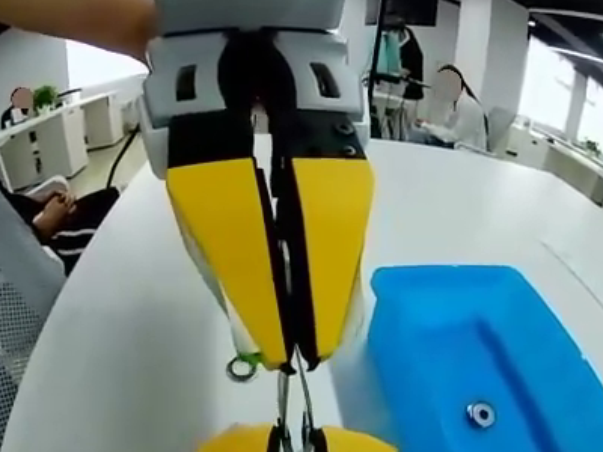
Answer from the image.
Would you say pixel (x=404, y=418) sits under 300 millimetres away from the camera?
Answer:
Yes.
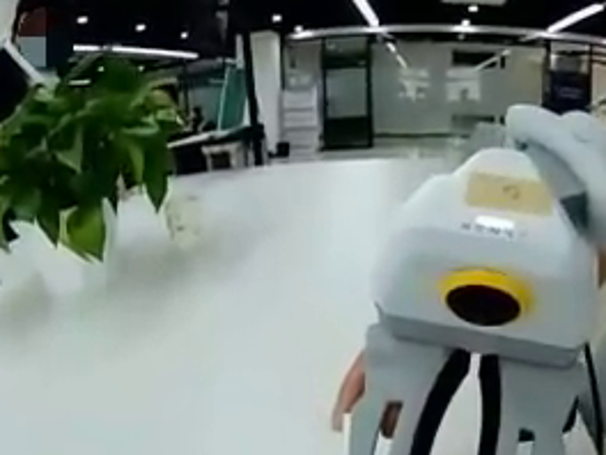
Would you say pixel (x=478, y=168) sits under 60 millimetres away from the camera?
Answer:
No.
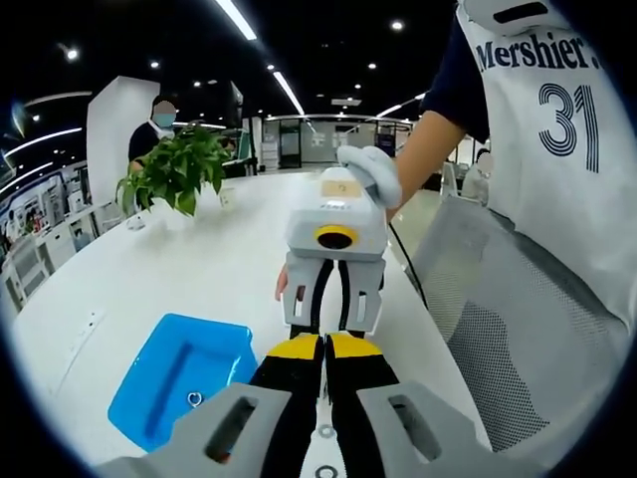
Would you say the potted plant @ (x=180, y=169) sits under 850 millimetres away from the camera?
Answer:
Yes.
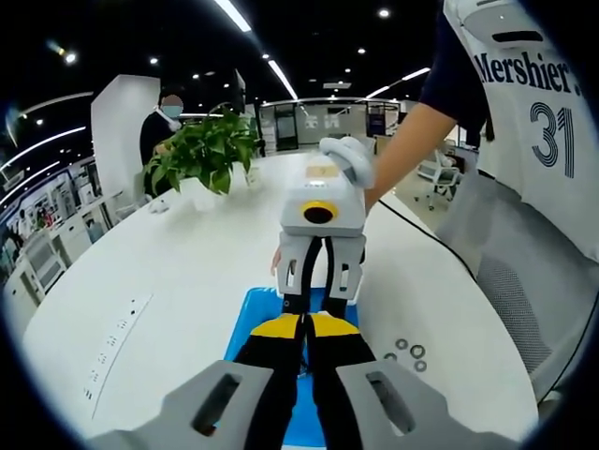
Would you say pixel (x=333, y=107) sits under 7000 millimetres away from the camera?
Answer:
Yes.
